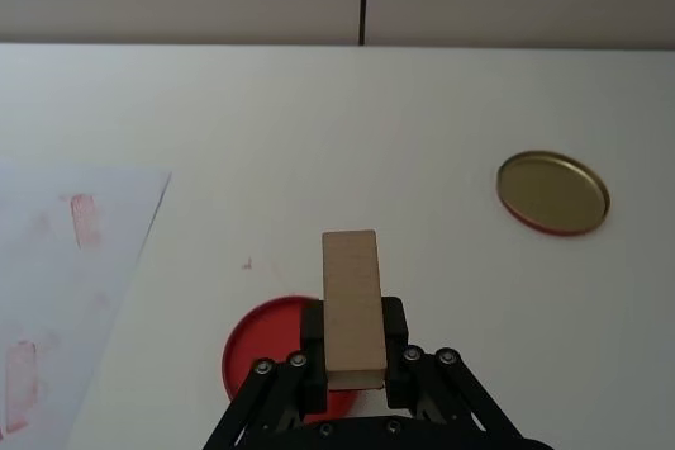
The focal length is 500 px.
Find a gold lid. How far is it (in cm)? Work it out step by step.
Position in the image: (554, 190)
Edges: (501, 167), (605, 219)
Span in pixels = √((605 − 501)² + (219 − 167)²) = 116 px
Actual span ≈ 6.7 cm
Depth = focal length × actual span / span in pixels = 500 × 6.7 / 116 = 28.9 cm
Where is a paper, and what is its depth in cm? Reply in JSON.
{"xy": [10, 263], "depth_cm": 26.9}
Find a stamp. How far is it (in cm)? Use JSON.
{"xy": [351, 299], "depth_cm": 15.7}
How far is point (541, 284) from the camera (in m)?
0.265
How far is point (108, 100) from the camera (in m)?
0.362
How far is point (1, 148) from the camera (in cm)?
32.9
